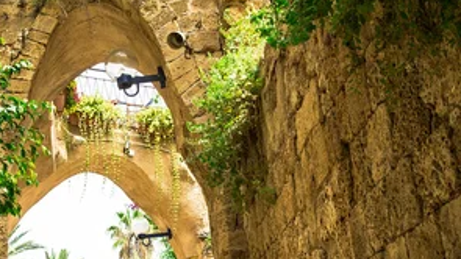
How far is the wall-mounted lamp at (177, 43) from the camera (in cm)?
803.9
